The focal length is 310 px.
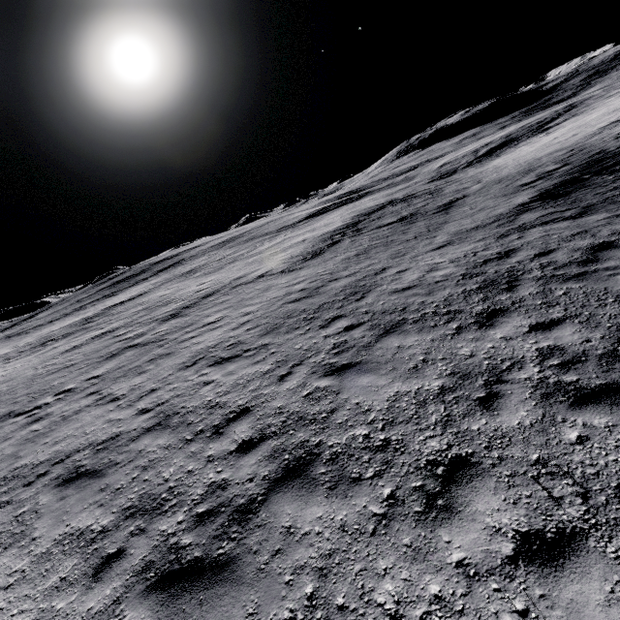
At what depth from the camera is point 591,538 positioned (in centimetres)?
282

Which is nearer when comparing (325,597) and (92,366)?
(325,597)

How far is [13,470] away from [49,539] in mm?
3902

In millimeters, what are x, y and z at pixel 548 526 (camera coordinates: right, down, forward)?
(2314, 2098, 3004)

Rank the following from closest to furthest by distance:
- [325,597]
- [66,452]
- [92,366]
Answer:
[325,597] → [66,452] → [92,366]

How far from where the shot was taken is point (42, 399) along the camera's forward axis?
11.9 metres

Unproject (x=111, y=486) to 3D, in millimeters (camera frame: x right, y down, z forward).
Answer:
(-3625, 3235, 5672)

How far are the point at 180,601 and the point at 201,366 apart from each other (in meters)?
6.35

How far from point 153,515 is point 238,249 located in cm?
3869

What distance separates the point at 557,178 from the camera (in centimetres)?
1498

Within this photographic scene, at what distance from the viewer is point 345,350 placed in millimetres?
7332

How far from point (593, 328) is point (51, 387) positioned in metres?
17.8

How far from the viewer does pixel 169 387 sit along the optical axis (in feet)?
28.8

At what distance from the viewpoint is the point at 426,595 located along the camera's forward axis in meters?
2.84

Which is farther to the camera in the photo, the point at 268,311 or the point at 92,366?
the point at 92,366

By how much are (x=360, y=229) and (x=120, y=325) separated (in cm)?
1823

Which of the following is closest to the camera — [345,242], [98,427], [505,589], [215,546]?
[505,589]

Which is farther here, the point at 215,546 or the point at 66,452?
the point at 66,452

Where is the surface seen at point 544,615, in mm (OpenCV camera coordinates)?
(1887, 2455, 2490)

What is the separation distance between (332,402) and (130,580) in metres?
3.66

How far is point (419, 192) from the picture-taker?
2725cm

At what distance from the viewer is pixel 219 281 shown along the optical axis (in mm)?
23531

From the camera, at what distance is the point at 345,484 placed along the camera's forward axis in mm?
4121
